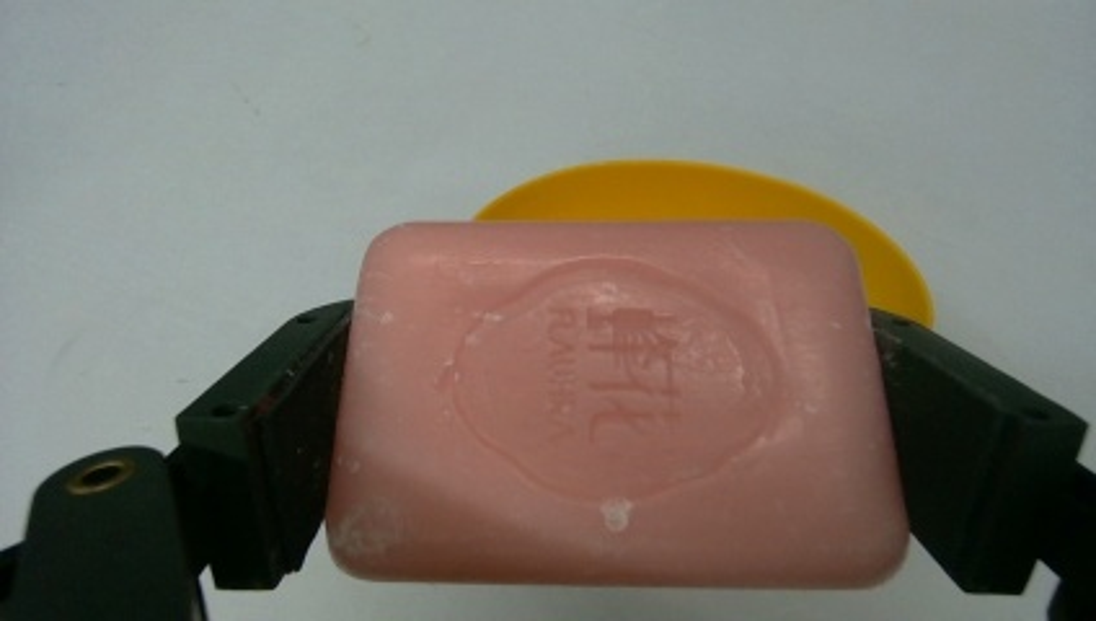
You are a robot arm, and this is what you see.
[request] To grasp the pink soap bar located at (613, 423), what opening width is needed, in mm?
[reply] Close to 48 mm.
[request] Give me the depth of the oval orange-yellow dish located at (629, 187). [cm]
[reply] Looks like 17.5 cm.
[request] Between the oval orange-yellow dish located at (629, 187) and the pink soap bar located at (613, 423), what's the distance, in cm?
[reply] Just about 11.6 cm.
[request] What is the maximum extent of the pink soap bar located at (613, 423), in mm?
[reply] Roughly 74 mm.
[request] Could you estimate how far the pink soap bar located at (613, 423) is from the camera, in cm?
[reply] About 7.3 cm.
